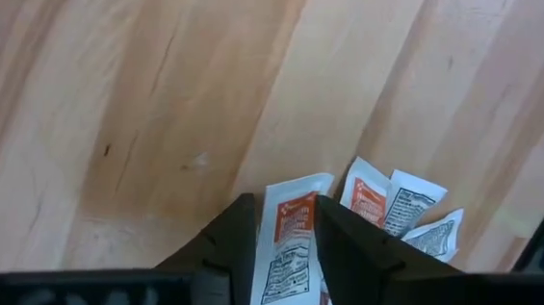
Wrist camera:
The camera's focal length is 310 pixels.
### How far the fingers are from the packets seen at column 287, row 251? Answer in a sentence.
The straight-line distance between the gripper tips and the packets seen at column 287, row 251 is 2.3 centimetres.

